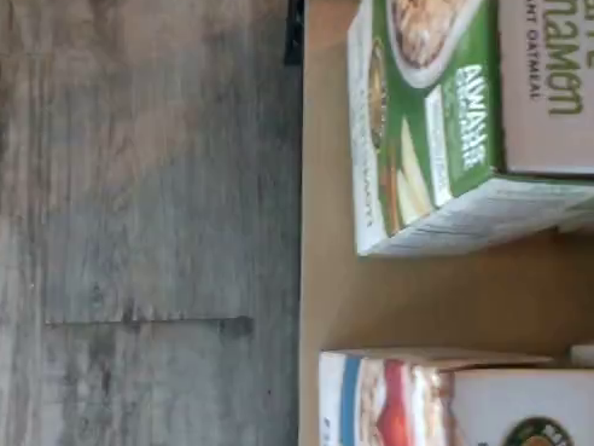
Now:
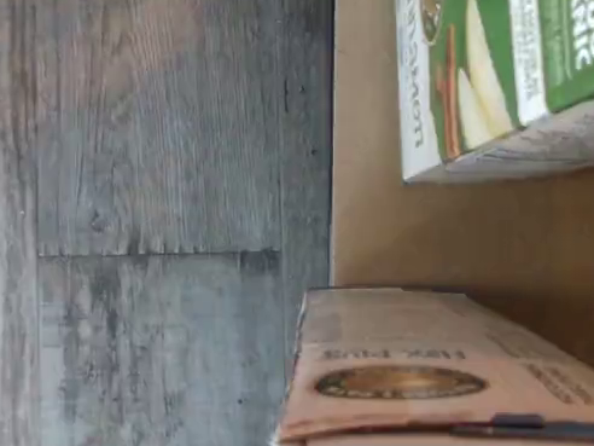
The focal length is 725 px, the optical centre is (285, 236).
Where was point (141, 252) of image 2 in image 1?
[135, 319]
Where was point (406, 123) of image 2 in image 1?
[359, 209]
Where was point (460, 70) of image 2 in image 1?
[398, 171]
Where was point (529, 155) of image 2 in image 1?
[445, 228]
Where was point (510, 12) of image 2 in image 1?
[428, 134]
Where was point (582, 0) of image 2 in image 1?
[466, 131]
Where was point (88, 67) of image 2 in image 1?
[95, 164]
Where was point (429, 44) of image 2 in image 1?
[376, 151]
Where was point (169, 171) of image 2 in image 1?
[161, 251]
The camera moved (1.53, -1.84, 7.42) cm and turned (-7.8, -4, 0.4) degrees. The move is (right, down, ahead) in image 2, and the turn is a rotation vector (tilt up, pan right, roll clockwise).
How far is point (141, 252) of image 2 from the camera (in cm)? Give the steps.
Same point in image 1: (135, 319)
Lens distortion: small
Without the rotation = (135, 319) rotated by (7.8, 4, -0.4) degrees = (188, 220)
Disparity in x = 188 - 141 = 47 px
Pixels from centre = 188 - 285 = -97 px
Depth = (focal length * move right - pixels from centre * move ahead) / disparity = (725 * 1.53 - (-97) * 7.42) / 47 = (1109.25 - (-719.74)) / 47 = 1828.99 / 47 = 38.9 cm
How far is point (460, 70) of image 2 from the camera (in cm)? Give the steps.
Same point in image 1: (398, 171)
Lens distortion: small
Without the rotation = (398, 171) rotated by (7.8, 4, -0.4) degrees = (453, 67)
Disparity in x = 453 - 460 = -7 px, too small to triangulate
Depth: about 20.1 cm
